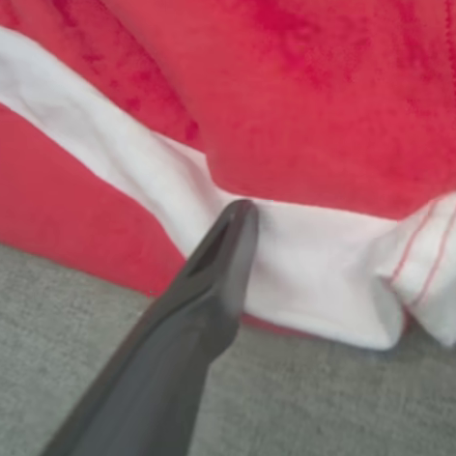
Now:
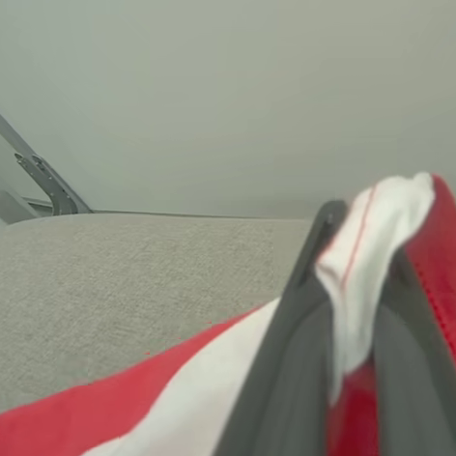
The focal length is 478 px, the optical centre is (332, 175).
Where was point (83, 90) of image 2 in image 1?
out of view
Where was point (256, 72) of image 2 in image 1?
out of view
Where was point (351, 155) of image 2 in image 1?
out of view
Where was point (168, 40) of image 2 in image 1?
out of view
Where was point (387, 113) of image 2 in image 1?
out of view
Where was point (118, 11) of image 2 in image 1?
out of view
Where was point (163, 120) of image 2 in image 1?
out of view
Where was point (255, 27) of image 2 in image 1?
out of view
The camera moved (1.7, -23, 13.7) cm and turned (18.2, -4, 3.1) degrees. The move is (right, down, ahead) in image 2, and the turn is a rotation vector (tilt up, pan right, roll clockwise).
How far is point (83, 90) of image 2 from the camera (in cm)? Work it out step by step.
In image 1: out of view, so can't triangulate
Depth ≈ 69.5 cm
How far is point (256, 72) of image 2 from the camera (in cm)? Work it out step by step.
In image 1: out of view, so can't triangulate
Depth ≈ 55.2 cm
